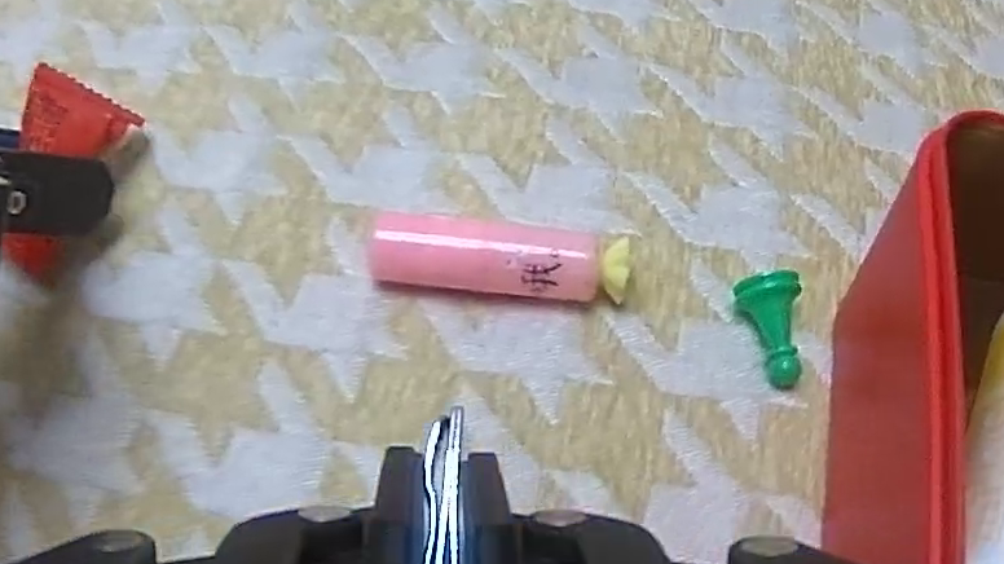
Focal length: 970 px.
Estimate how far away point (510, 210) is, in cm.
24.3
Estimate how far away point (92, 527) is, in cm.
19.1
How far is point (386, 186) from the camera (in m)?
0.248
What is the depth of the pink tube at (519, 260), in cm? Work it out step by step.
Real size ≈ 5.9 cm
Edge pixels: (370, 245), (628, 272)
Size in the image = √((628 - 370)² + (272 - 245)²) = 259 px
Depth = focal length × real size / size in the image = 970 × 5.9 / 259 = 22.1 cm
